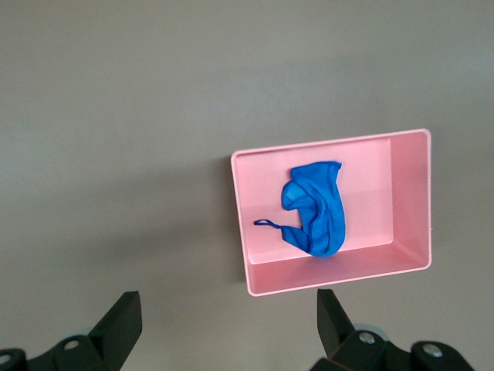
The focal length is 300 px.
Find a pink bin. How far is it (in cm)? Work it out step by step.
Pixel: (384, 173)
Edges: (329, 141), (347, 280)
Apparent size = √((347 - 329)² + (280 - 141)²) = 140 px
Physical size ≈ 25.3 cm
Depth = focal length · physical size / apparent size = 300 · 25.3 / 140 = 54.2 cm
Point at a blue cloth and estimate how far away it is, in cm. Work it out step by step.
Pixel: (311, 193)
Edges: (292, 244), (336, 162)
Apparent size = √((336 - 292)² + (244 - 162)²) = 93 px
Physical size ≈ 17.8 cm
Depth = focal length · physical size / apparent size = 300 · 17.8 / 93 = 57.4 cm
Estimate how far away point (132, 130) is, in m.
0.530
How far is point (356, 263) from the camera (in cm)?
55.4
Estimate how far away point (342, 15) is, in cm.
52.4
